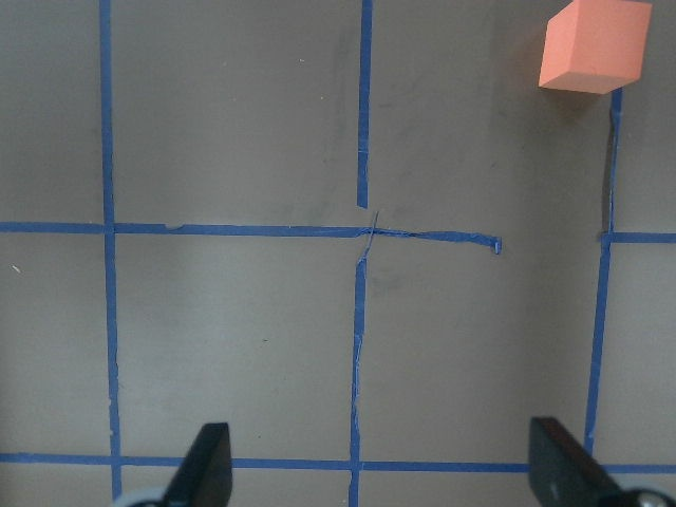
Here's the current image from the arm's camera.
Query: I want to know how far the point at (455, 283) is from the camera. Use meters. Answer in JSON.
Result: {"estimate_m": 0.476}
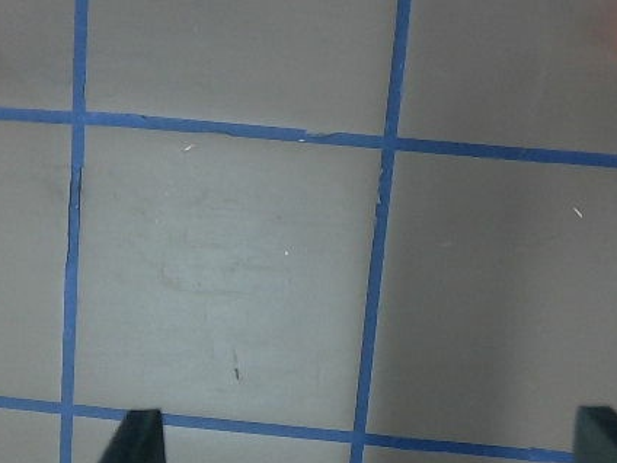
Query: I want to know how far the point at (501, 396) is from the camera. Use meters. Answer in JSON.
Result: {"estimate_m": 0.534}
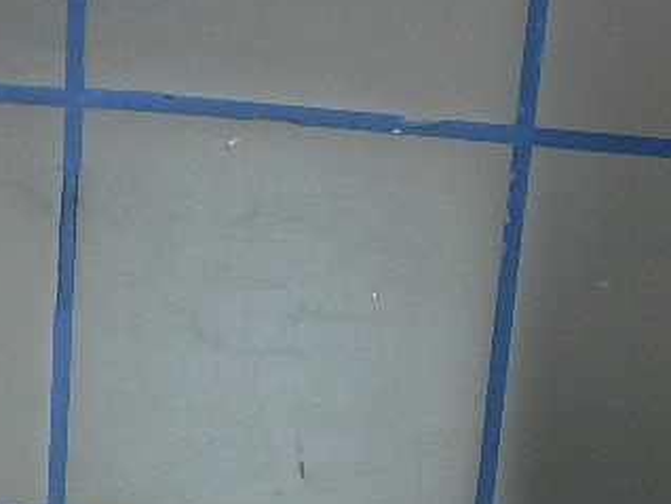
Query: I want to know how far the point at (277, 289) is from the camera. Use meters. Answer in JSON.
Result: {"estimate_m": 0.539}
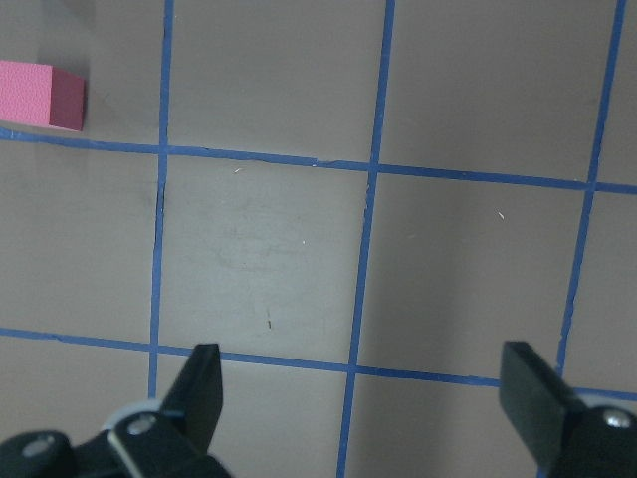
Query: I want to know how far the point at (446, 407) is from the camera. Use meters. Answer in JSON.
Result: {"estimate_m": 0.555}
